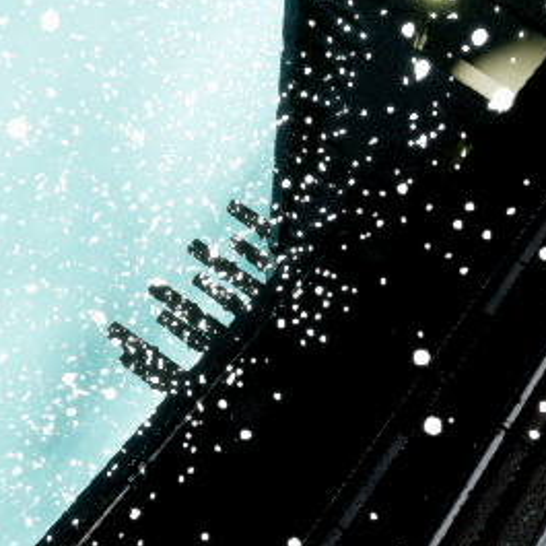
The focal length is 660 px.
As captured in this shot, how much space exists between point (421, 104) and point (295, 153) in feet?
32.4

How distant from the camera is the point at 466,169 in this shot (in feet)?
51.5

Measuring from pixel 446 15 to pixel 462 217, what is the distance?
17657 mm

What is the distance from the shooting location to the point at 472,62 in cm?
2835

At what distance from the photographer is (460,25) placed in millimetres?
29286

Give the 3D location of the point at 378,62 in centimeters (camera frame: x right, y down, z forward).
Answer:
(486, -905, 3037)

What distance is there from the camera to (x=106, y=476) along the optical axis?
2838 centimetres

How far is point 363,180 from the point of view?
36348 millimetres

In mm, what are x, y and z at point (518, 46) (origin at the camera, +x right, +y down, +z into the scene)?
(10723, -9598, 28968)

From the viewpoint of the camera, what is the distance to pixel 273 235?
46.0 m

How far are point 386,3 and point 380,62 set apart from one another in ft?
7.57

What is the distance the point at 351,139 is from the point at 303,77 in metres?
3.76

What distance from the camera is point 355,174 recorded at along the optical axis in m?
37.0

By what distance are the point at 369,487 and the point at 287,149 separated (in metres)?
28.1

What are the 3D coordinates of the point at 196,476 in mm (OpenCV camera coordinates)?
(-3290, 9198, 29116)

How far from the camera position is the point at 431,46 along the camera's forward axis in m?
27.9

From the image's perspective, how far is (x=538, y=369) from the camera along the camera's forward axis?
13.0 meters
